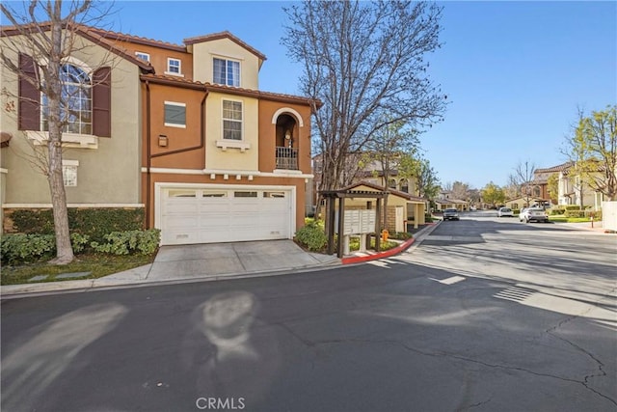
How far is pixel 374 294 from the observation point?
21.7 ft

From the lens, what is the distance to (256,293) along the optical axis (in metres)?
6.73

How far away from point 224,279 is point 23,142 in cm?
841

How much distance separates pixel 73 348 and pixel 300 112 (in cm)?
1225

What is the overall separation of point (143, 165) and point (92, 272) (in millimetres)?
4993

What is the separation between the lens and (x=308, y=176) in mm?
14266

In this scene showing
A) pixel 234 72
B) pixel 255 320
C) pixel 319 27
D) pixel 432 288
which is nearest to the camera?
pixel 255 320

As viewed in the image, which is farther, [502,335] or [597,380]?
[502,335]

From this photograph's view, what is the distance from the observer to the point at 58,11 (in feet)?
28.4

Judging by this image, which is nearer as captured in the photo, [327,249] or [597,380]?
[597,380]

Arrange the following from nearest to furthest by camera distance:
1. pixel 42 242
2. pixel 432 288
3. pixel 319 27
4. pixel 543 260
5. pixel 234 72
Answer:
pixel 432 288 < pixel 42 242 < pixel 543 260 < pixel 319 27 < pixel 234 72

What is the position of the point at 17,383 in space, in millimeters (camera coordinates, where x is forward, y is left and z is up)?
(3320, 3116, -1902)

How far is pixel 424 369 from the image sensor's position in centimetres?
359

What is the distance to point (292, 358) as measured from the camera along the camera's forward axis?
12.6ft

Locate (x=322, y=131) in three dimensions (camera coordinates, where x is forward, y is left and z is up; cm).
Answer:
(1415, -64, 339)

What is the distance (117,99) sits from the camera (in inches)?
440

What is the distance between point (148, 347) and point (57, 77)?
28.9ft

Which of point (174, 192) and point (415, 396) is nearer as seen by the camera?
point (415, 396)

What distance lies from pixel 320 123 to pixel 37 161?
10.6m

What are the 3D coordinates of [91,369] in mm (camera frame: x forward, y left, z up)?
(3598, 2525, -1893)

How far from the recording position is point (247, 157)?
1306 centimetres

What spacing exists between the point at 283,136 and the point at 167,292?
10.8m

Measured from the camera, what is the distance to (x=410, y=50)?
1301cm
